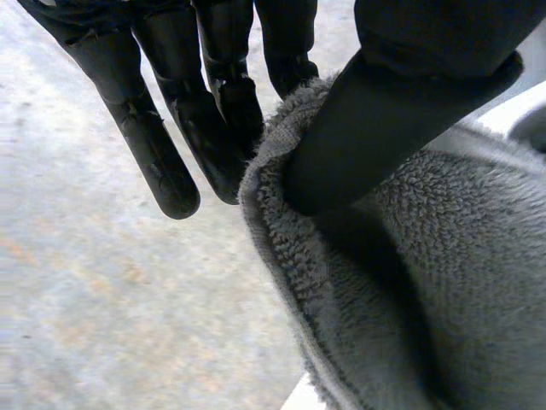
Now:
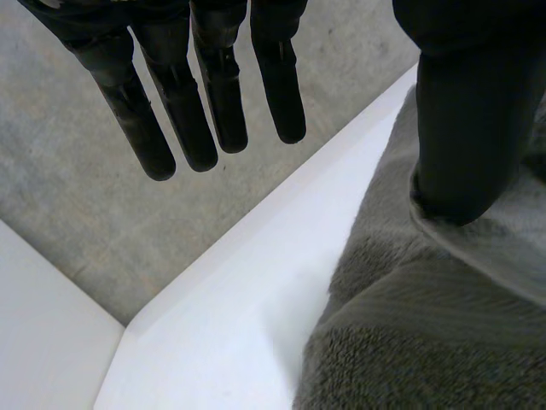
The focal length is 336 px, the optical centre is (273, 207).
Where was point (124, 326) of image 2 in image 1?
out of view
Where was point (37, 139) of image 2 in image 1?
[85, 368]
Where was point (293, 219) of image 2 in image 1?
out of view
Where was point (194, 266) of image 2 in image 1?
out of view
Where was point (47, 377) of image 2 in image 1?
out of view
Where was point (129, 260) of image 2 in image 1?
out of view
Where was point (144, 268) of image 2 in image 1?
out of view
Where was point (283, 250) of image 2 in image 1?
out of view
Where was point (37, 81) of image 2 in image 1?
[85, 312]
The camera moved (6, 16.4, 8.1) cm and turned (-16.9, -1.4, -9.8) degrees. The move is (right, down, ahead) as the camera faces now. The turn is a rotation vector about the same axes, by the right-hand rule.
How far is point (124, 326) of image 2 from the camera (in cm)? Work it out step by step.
Match in image 1: out of view, so can't triangulate
Depth ≈ 66.7 cm
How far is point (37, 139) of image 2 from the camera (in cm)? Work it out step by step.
Match in image 1: (85, 368)
Lens distortion: small
Corrected for the turn = (85, 368) rotated by (16.9, 1.4, 9.8) degrees = (95, 228)
Parallax in y = 228 − 139 = 89 px
Pixels from centre = 228 − 207 = 21 px
Depth = (focal length × move down − pixels from centre × move ahead) ÷ parallax = (336 × 16.4 − 21 × 8.1) ÷ 89 = (5510.4 − 170.1) ÷ 89 = 5340.3 ÷ 89 = 60.0 cm
